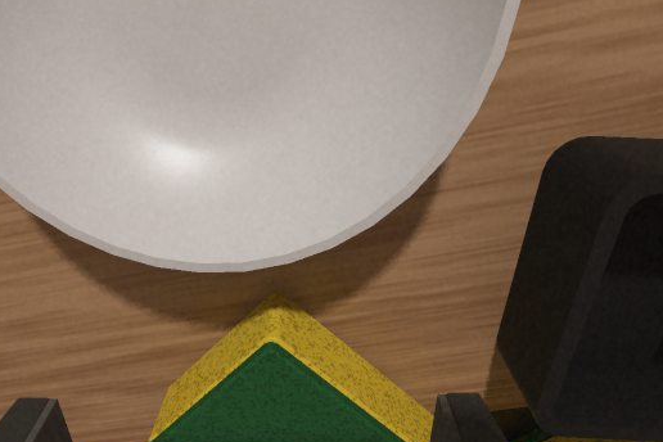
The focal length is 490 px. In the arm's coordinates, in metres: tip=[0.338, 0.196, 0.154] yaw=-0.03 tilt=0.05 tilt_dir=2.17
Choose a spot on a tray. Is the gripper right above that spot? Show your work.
Tray: pixel (636, 298)
Where the gripper would land: (281, 219)
Gap right in the image ≈ 0.131 m
Gap up in the image ≈ -0.031 m
Image right, in the arm's axes = (cos(yaw), sin(yaw)) = (cos(-0.03), sin(-0.03)) = (1.000, -0.030)
Image up, in the arm's axes = (-sin(yaw), cos(yaw)) = (0.030, 1.000)
Move = gap right * image right + gap up * image up = 0.131 * (1.000, -0.030) + (-0.031) * (0.030, 1.000) = (0.130, -0.035) m
New position = tip + move = (0.338, 0.196) + (0.130, -0.035) = (0.468, 0.161) m
Length of the move = sqrt(0.130^2 + (-0.035)^2) = 0.135 m
Lined up (within 0.02 m)? 0.135 >= 0.02, so no
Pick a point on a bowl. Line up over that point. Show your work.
Bowl: pixel (203, 82)
Where the gripper would land: (281, 219)
Gap right in the image ≈ -0.022 m
Gap up in the image ≈ 0.047 m
Image right, in the arm's axes = (cos(yaw), sin(yaw)) = (cos(-0.03), sin(-0.03)) = (1.000, -0.030)
Image up, in the arm's axes = (-sin(yaw), cos(yaw)) = (0.030, 1.000)
Move = gap right * image right + gap up * image up = -0.022 * (1.000, -0.030) + 0.047 * (0.030, 1.000) = (-0.021, 0.048) m
New position = tip + move = (0.338, 0.196) + (-0.021, 0.048) = (0.317, 0.244) m
Length of the move = sqrt((-0.021)^2 + 0.048^2) = 0.052 m
Lined up to begin with (within 0.02 m)? 0.052 >= 0.02, so no
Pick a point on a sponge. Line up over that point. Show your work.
Sponge: pixel (301, 441)
Where the gripper would land: (281, 219)
Gap right in the image ≈ 0.006 m
Gap up in the image ≈ -0.069 m
Image right, in the arm's axes = (cos(yaw), sin(yaw)) = (cos(-0.03), sin(-0.03)) = (1.000, -0.030)
Image up, in the arm's axes = (-sin(yaw), cos(yaw)) = (0.030, 1.000)
Move = gap right * image right + gap up * image up = 0.006 * (1.000, -0.030) + (-0.069) * (0.030, 1.000) = (0.004, -0.069) m
New position = tip + move = (0.338, 0.196) + (0.004, -0.069) = (0.342, 0.127) m
Length of the move = sqrt(0.004^2 + (-0.069)^2) = 0.069 m
Lined up to begin with (within 0.02 m)? 0.069 >= 0.02, so no
